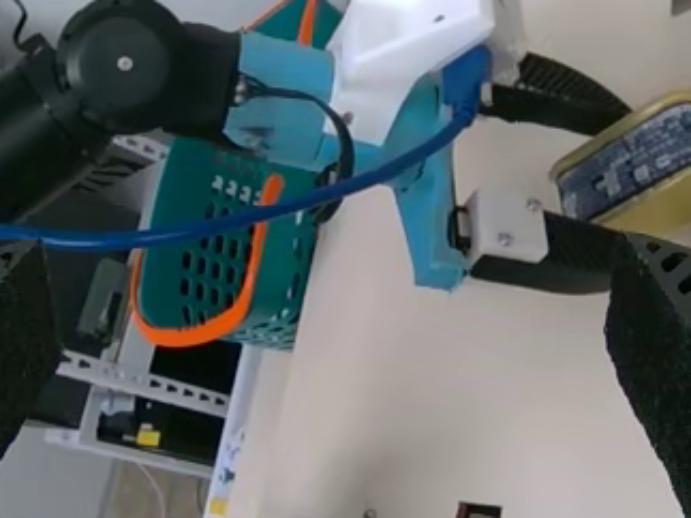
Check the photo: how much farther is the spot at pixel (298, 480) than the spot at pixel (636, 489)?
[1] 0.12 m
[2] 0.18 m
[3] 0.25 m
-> 3
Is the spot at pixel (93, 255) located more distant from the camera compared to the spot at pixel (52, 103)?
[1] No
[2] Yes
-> 2
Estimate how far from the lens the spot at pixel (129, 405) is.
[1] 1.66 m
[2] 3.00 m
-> 1
